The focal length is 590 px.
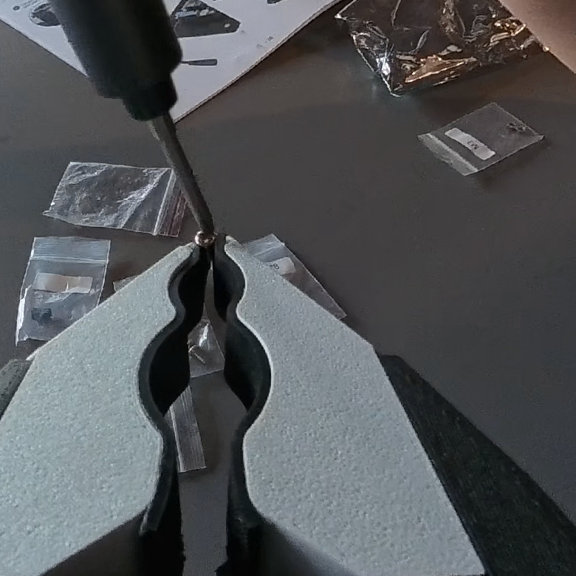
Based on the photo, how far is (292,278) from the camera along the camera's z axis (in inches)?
11.71

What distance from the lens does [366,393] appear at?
91mm

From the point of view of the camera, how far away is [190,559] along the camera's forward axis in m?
0.220

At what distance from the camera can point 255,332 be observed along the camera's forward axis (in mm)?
101

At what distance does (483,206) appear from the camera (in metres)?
0.339

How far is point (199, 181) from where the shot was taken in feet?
1.102

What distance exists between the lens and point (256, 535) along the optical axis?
2.74 inches

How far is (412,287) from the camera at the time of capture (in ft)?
0.997

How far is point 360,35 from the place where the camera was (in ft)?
1.303
